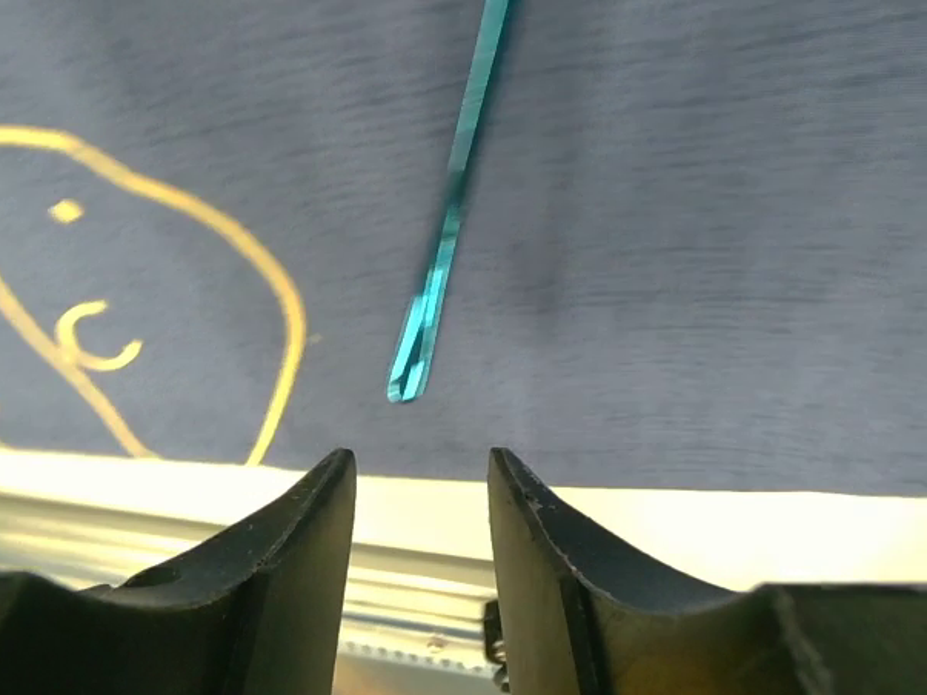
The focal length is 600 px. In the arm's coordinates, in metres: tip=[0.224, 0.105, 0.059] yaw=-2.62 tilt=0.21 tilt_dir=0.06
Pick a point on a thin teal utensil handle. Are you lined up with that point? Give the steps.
Thin teal utensil handle: pixel (415, 345)
Where the gripper would land: (450, 336)
Offset right in the picture ≈ -0.011 m
Offset up in the picture ≈ -0.005 m
Picture right, in the arm's axes = (cos(yaw), sin(yaw)) = (cos(-2.62), sin(-2.62)) = (-0.867, -0.498)
Picture up, in the arm's axes = (-sin(yaw), cos(yaw)) = (0.498, -0.867)
Move = offset right × picture right + offset up × picture up = -0.011 × (-0.867, -0.498) + (-0.005) × (0.498, -0.867) = (0.007, 0.010) m
Goal = tip + move = (0.224, 0.105) + (0.007, 0.010) = (0.231, 0.115) m
Length of the move = √(0.007² + 0.010²) = 0.012 m
Lined up (within 0.02 m)? 0.012 < 0.02, so yes
